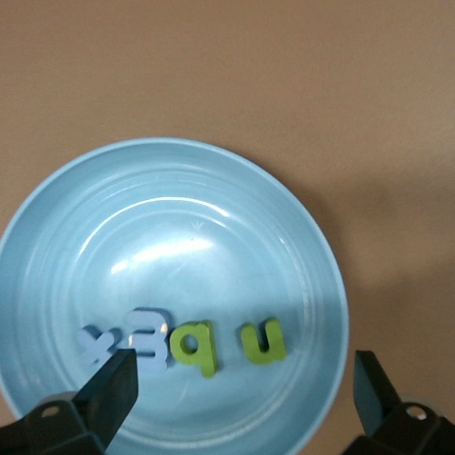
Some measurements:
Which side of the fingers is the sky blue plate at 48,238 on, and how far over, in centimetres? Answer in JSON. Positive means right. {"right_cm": -11.8}
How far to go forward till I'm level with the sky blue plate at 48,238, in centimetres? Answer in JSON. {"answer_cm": 5.4}
